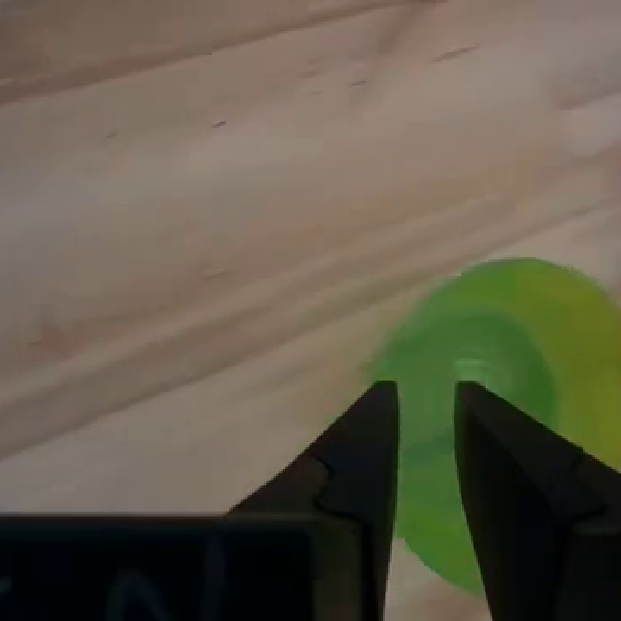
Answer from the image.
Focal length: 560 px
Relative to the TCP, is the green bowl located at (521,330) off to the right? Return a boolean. True
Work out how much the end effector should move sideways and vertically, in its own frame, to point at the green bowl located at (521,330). To center the green bowl located at (521,330) on the tool axis, the gripper moves 5.1 centimetres to the right and 3.4 centimetres down.
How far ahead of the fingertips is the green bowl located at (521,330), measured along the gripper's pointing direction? The axial distance from the jaws to the green bowl located at (521,330) is 13.2 centimetres.
